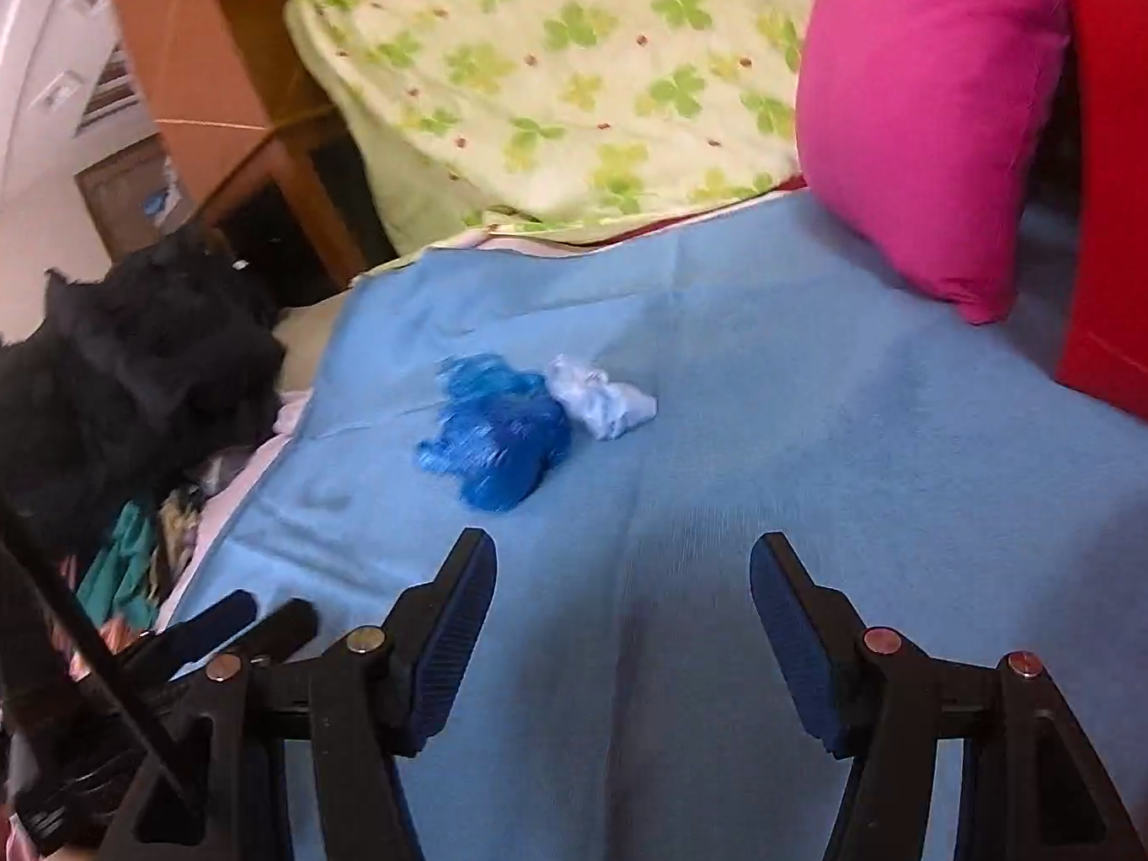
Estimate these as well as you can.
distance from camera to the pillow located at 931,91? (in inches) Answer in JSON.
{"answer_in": 9}
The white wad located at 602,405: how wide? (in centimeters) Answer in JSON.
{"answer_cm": 3}
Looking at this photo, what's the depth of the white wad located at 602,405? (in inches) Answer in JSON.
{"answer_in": 12}
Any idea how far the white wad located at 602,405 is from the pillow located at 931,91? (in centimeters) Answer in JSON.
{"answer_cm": 29}
